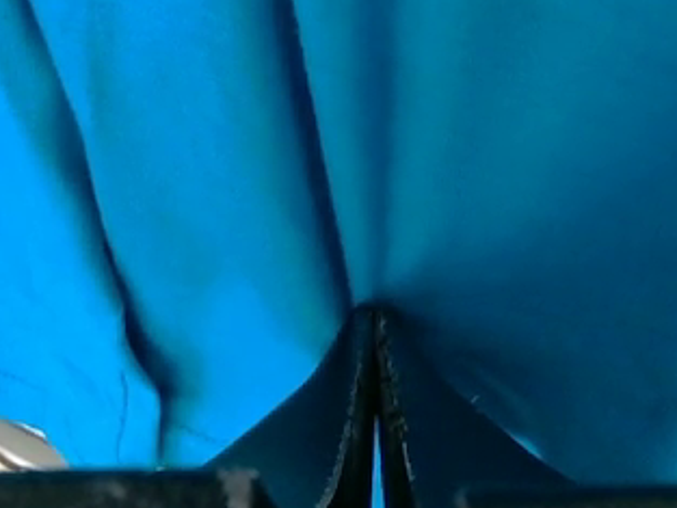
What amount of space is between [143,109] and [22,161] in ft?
0.127

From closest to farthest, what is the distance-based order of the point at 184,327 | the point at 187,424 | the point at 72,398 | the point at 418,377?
the point at 418,377 < the point at 184,327 < the point at 187,424 < the point at 72,398

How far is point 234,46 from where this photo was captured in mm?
115

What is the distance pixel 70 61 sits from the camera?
0.134 meters

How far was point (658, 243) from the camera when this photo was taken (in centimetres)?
10.6

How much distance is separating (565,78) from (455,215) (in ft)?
0.091

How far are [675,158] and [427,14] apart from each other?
0.035 m

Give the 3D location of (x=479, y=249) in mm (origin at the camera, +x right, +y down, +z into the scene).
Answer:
(20, -1, 121)

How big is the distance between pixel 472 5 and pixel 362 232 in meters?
0.043

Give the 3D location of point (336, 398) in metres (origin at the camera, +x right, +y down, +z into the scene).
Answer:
(0.000, 0.017, 0.104)

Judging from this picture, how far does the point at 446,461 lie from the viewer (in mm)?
85

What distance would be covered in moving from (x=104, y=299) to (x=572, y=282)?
0.311 feet

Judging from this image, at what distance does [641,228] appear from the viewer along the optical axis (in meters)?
0.106

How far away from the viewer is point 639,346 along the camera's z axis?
11.7 cm

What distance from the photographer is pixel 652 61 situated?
0.303 feet

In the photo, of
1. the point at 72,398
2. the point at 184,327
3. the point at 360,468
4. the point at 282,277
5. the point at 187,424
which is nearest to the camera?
the point at 360,468

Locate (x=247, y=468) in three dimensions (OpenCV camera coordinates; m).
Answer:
(-0.009, 0.020, 0.083)

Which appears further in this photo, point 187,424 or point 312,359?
point 187,424

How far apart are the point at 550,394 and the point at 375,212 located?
3.9 cm

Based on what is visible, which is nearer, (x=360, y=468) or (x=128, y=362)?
(x=360, y=468)

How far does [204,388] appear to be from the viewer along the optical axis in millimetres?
176

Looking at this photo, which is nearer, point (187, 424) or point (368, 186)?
point (368, 186)

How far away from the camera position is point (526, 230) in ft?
0.375
